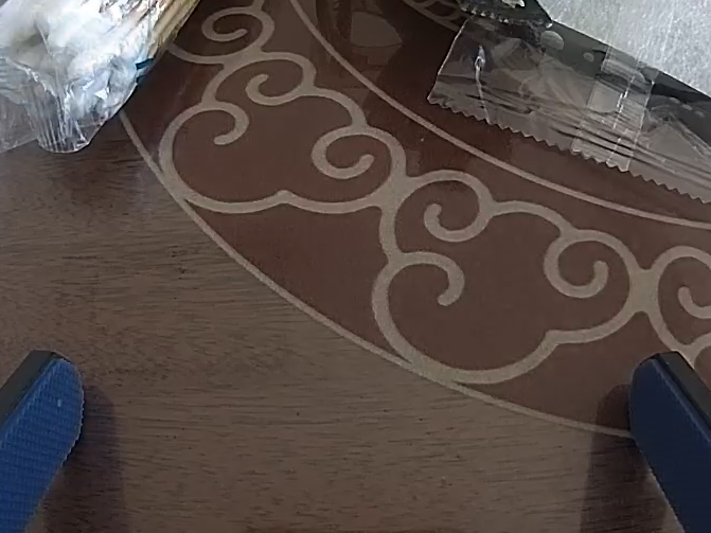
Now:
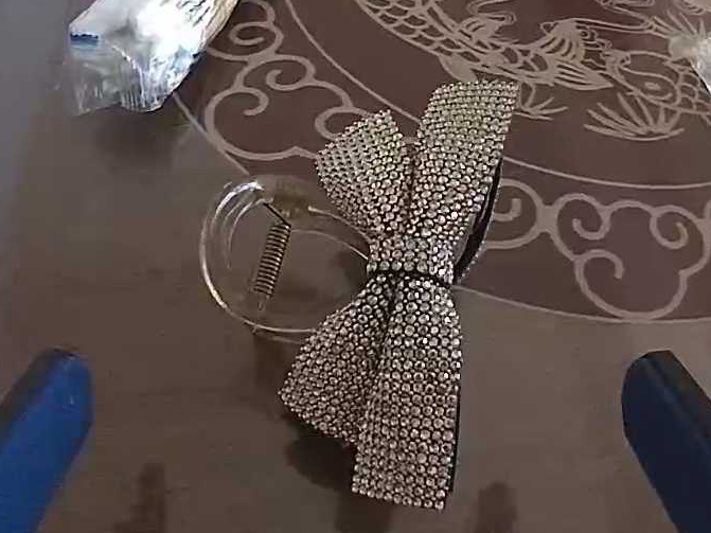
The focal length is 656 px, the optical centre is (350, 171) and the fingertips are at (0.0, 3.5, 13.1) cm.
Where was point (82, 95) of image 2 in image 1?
[5, 130]
